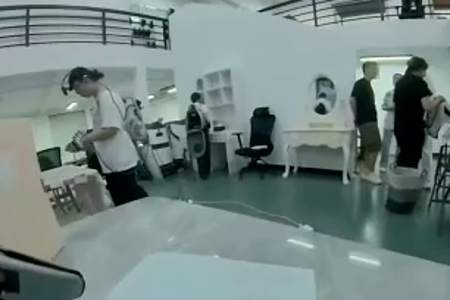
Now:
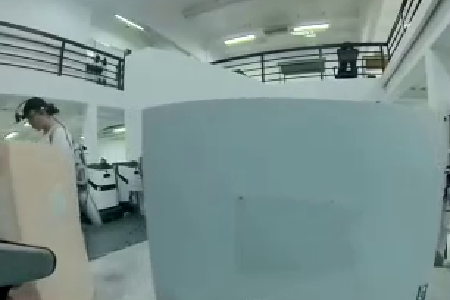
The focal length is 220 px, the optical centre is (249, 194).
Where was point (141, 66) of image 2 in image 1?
[185, 25]
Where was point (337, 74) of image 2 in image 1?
[401, 14]
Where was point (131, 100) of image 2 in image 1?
[178, 61]
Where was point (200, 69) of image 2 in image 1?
[248, 20]
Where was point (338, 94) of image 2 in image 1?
[402, 39]
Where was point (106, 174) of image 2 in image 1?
[159, 133]
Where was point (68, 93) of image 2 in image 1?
[115, 59]
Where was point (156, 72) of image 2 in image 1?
[202, 29]
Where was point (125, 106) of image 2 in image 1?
[174, 66]
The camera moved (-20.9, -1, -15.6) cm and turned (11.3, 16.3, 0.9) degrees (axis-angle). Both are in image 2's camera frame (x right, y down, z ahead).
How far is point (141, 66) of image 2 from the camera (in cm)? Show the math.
In image 1: (185, 25)
Lens distortion: too large to triangulate
Depth by eye ~ 419.7 cm
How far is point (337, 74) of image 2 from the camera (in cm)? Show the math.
In image 1: (401, 14)
Lens distortion: too large to triangulate
Depth by eye ~ 460.5 cm
